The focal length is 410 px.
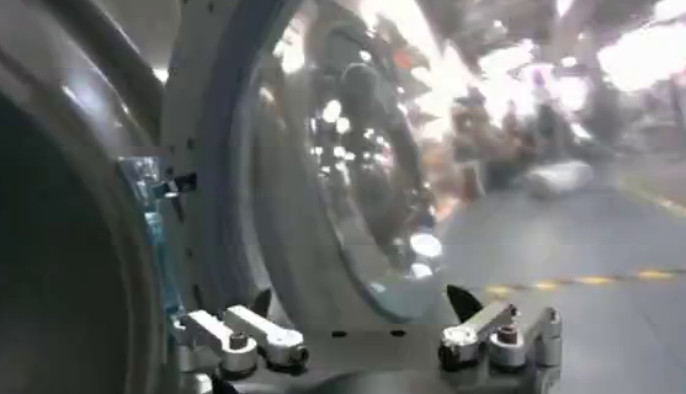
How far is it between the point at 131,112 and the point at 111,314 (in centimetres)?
16.2

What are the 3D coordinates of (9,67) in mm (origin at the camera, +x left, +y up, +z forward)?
(219, 85, 267)

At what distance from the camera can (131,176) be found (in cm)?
31.8

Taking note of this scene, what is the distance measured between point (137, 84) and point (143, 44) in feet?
0.107

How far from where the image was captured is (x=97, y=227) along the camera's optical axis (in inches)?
12.34

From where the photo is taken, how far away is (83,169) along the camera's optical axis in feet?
0.986

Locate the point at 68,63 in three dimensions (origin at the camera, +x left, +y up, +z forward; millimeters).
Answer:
(199, 97, 293)

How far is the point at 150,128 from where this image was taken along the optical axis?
0.335 m

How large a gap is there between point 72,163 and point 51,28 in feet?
0.307

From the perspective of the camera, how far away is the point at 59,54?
0.288 metres

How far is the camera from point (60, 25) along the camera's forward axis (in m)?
0.288

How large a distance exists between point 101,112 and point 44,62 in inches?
1.82

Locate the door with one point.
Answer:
[344,168]

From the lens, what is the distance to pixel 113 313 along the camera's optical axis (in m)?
0.321

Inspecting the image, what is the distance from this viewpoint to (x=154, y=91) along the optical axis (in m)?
0.336
